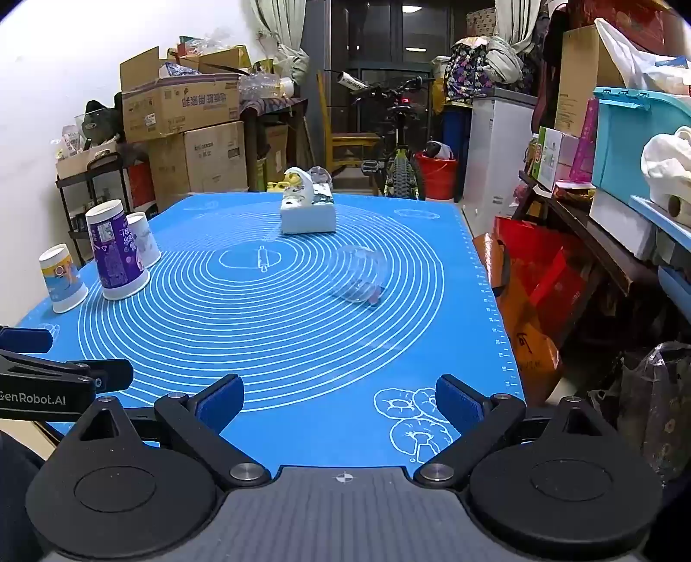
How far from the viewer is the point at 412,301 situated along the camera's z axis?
1.217ft

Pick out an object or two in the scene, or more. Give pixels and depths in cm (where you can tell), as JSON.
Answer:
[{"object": "small cup", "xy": [63, 279]}, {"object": "bicycle", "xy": [400, 143], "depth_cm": 119.7}, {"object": "purple cup", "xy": [115, 255], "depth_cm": 34.4}]

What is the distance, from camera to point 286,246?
49.2 centimetres

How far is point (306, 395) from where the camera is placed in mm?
259

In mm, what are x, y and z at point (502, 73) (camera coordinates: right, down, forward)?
(926, -1362, 1382)

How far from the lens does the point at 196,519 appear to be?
4.0 cm

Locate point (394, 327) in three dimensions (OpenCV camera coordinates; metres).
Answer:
(0.051, 0.024, 0.332)

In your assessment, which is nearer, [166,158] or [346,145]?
[166,158]

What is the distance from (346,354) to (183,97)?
1.187m

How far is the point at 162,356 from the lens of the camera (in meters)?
0.289

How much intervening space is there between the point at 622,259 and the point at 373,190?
207.8 cm

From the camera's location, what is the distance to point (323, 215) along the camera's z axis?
1.692ft

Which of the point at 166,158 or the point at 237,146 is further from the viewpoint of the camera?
the point at 237,146

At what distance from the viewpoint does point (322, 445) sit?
220 mm

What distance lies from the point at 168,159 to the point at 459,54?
1.932 m

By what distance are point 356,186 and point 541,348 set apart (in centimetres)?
202.2

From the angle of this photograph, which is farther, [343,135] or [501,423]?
[343,135]

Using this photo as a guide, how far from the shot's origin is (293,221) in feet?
1.684
